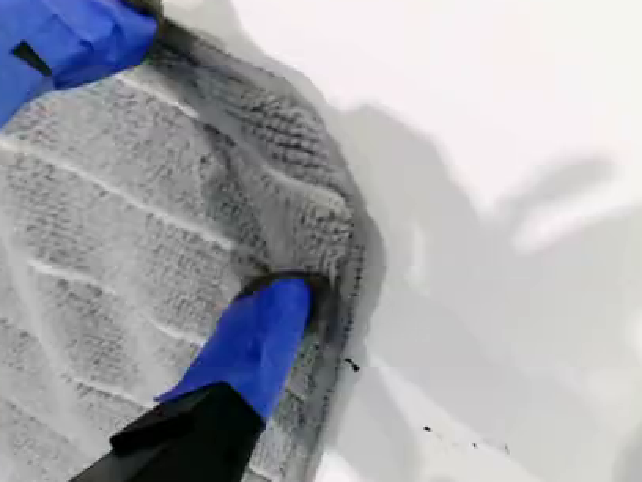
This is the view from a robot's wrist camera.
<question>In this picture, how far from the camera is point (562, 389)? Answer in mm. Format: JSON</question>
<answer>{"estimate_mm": 130}</answer>
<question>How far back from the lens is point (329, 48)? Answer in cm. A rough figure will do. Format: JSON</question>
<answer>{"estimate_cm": 12}</answer>
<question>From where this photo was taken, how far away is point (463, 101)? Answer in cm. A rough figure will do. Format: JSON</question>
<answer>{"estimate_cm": 12}</answer>
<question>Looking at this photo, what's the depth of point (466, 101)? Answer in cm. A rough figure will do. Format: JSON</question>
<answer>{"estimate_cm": 12}</answer>
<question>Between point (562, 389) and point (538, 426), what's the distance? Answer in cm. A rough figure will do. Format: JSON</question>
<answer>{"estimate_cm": 1}</answer>
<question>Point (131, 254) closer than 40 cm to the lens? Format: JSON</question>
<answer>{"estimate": true}</answer>
